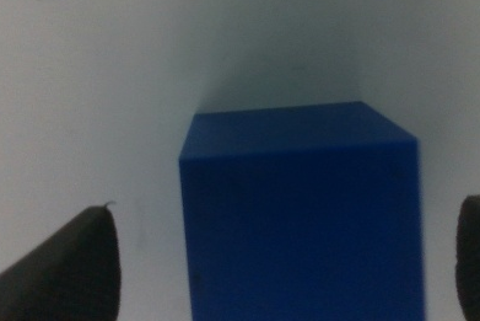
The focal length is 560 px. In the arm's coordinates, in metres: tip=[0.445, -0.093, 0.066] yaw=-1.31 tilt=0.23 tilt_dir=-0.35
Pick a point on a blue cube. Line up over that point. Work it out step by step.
Blue cube: at (300, 210)
Where the gripper would land: (283, 235)
Gap right in the picture ≈ 0.004 m
Gap up in the picture ≈ 0.005 m
Picture right, in the arm's axes = (cos(yaw), sin(yaw)) = (cos(-1.31), sin(-1.31)) = (0.258, -0.966)
Picture up, in the arm's axes = (-sin(yaw), cos(yaw)) = (0.966, 0.258)
Move = gap right × picture right + gap up × picture up = 0.004 × (0.258, -0.966) + 0.005 × (0.966, 0.258) = (0.006, -0.003) m
Target = tip + move = (0.445, -0.093) + (0.006, -0.003) = (0.451, -0.096) m
Length of the move = √(0.006² + (-0.003)²) = 0.007 m
Lined up before the move (within 0.02 m)? 0.007 < 0.02, so yes
